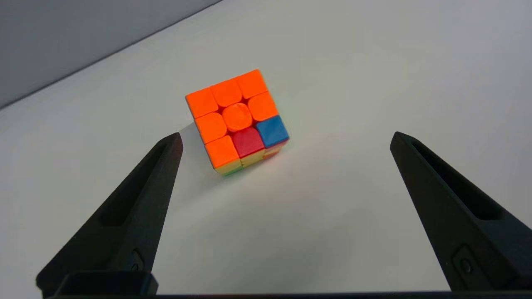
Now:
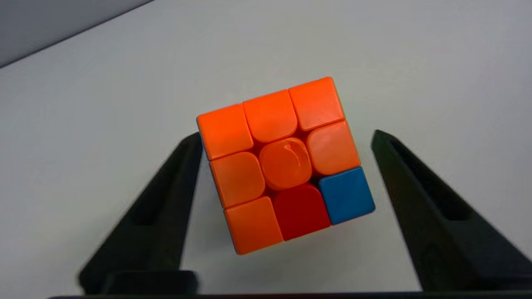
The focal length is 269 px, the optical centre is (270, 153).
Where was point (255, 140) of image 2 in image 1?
[219, 106]
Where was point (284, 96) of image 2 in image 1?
[233, 81]
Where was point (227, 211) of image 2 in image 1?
[206, 145]
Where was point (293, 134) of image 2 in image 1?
[240, 101]
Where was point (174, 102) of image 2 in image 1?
[166, 101]
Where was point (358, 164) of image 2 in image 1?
[277, 114]
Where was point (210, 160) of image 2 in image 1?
[195, 118]
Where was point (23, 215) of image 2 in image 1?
[65, 186]
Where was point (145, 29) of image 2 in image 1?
[143, 55]
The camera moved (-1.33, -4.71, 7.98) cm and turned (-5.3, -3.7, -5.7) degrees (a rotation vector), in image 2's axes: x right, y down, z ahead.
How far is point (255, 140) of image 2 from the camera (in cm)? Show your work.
Same point in image 1: (219, 106)
Lens distortion: small
Without the rotation = (219, 106) rotated by (5.3, 3.7, 5.7) degrees = (242, 76)
Shift in y = 76 − 140 = -64 px
Pixels from centre = 76 − 153 = -77 px
Depth = (focal length × move down − pixels from centre × move ahead) / shift = (269 × (-4.71) − (-77) × 7.98) / (-64) = (-1266.99 − (-614.46)) / (-64) = -652.53 / (-64) = 10.2 cm
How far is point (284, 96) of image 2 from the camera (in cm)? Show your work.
Same point in image 1: (233, 81)
Lens distortion: small
Without the rotation = (233, 81) rotated by (5.3, 3.7, 5.7) degrees = (258, 52)
Shift in y = 52 − 96 = -44 px
Pixels from centre = 52 − 153 = -101 px
Depth = (focal length × move down − pixels from centre × move ahead) / shift = (269 × (-4.71) − (-101) × 7.98) / (-44) = (-1266.99 − (-805.98)) / (-44) = -461.01 / (-44) = 10.5 cm
